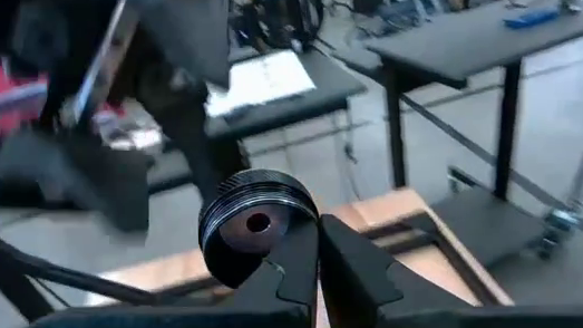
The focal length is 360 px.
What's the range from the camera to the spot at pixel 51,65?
0.185 metres
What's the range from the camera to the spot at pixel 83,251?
2.175 metres
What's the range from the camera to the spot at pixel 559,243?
1.455 metres
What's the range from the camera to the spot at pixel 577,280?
1.324 metres
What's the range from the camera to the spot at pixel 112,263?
2.022 metres
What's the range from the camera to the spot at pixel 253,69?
1.087 metres
